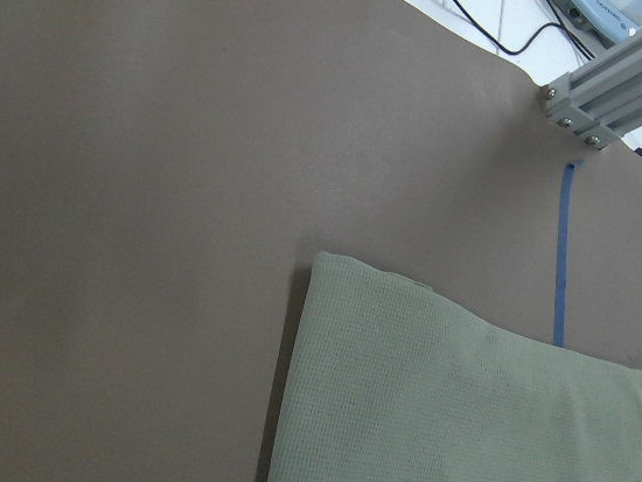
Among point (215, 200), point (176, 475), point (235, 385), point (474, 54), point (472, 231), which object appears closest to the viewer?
point (176, 475)

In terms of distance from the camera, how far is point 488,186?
15.20 inches

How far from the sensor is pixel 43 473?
8.45 inches

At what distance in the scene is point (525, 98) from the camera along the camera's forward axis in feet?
1.426

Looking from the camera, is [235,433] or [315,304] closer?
[235,433]

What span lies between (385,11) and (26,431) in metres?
0.337

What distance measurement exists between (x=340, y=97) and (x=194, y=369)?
19.0cm

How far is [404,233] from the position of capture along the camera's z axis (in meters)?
0.339

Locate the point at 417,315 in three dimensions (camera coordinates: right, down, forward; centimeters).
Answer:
(5.6, 4.4, 31.7)

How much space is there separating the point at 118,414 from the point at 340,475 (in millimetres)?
111

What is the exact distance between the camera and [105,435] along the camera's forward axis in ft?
0.751

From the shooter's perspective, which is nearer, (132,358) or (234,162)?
(132,358)

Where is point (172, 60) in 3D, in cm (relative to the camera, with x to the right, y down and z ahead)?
(-8.1, -9.8, 29.6)

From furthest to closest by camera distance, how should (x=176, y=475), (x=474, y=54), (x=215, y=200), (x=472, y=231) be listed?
(x=474, y=54)
(x=472, y=231)
(x=215, y=200)
(x=176, y=475)

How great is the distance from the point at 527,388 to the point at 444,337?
72mm

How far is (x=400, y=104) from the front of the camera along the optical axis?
0.368 m

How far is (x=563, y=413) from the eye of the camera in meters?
0.354

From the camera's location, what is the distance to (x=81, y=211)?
251 mm

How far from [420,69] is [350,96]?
0.232 ft

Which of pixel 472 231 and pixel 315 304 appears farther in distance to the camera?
pixel 472 231

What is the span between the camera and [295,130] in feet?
1.054

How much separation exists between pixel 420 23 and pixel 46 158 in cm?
27.8

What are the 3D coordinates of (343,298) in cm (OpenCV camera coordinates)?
(1.3, 3.2, 29.8)
